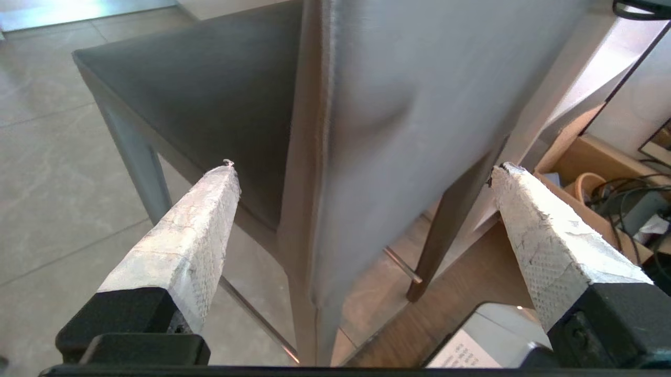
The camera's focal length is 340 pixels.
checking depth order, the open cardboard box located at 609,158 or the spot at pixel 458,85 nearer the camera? Looks like the spot at pixel 458,85.
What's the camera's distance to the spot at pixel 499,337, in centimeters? I'd estimate 53.5 cm.
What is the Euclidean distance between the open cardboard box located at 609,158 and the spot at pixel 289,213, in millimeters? Close to 1109 mm.
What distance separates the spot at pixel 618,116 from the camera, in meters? Roughly 0.941 m from the viewpoint.
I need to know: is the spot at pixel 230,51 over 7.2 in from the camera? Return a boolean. true
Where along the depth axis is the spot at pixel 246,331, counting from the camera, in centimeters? Roughly 74.3 cm from the viewpoint.
